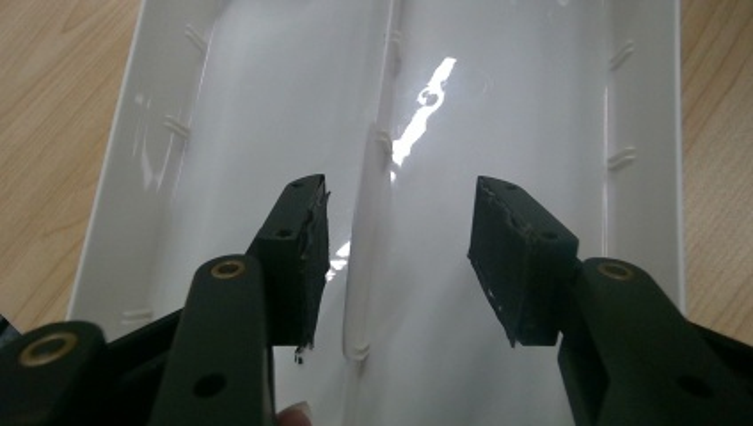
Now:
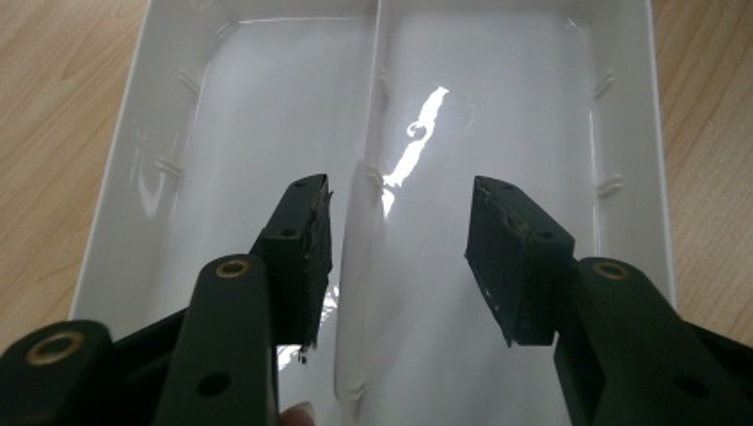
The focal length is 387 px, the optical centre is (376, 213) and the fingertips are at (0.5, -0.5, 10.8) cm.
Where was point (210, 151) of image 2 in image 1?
[217, 114]
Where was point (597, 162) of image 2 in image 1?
[610, 135]
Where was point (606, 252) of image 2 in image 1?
[613, 233]
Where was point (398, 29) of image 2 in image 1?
out of view
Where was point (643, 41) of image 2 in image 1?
[665, 11]
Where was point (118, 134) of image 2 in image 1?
[121, 101]
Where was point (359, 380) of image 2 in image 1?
[364, 342]
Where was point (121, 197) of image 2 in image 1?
[124, 172]
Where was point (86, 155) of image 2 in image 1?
[89, 112]
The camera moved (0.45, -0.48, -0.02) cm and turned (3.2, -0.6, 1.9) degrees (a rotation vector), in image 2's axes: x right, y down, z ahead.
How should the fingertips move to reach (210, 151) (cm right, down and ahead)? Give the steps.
In image 1: (217, 114)
Lens distortion: small
With the camera's turn undone = (217, 114) rotated by (-3.2, 0.6, -1.9) degrees = (221, 142)
Parallax in x = 221 - 210 = 11 px
Pixels from centre = 221 - 376 = -155 px
Depth = (focal length * move right - pixels from centre * move ahead) / parallax = (387 * 0.45 - (-155) * (-0.02)) / 11 = (174.15 - 3.1) / 11 = 171.05 / 11 = 15.6 cm
Right of the camera = (x - centre x) * depth / focal length = (210 - 376) * 15.6 / 387 = -6.7 cm
Down from the camera = (y - centre y) * depth / focal length = (151 - 213) * 15.6 / 387 = -2.5 cm
Offset = (right, down, depth) - fingertips = (-6.7, -2.5, 15.6) - (0.5, -0.5, 10.8) = (-7.2, -2.0, 4.8) cm
If I closed now, would that point be between the fingertips? no
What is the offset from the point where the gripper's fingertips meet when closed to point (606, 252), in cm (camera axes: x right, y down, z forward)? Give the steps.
In image 1: (613, 233)
Lens distortion: small
With the camera's turn undone = (613, 233) rotated by (-3.2, 0.6, -1.9) degrees = (620, 247)
Parallax in x = 620 - 606 = 14 px
Pixels from centre = 620 - 376 = 244 px
Depth = (focal length * move right - pixels from centre * move ahead) / parallax = (387 * 0.45 - 244 * (-0.02)) / 14 = (174.15 - (-4.88)) / 14 = 179.03 / 14 = 12.8 cm
Right of the camera = (x - centre x) * depth / focal length = (606 - 376) * 12.8 / 387 = 7.6 cm
Down from the camera = (y - centre y) * depth / focal length = (252 - 213) * 12.8 / 387 = 1.3 cm
Offset = (right, down, depth) - fingertips = (7.6, 1.3, 12.8) - (0.5, -0.5, 10.8) = (7.1, 1.8, 2.0) cm
If I closed now, would that point be between the fingertips? no
